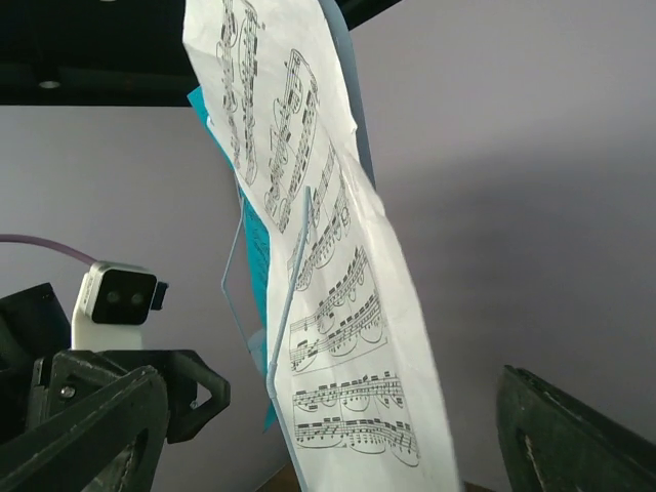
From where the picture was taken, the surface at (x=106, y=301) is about 29.1 cm away.
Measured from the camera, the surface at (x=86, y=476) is 6.3 cm away.
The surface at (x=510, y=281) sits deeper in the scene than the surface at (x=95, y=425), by 59.8 cm.
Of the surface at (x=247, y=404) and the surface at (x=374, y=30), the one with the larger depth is the surface at (x=247, y=404).
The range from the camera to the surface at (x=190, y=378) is 29.7 cm.
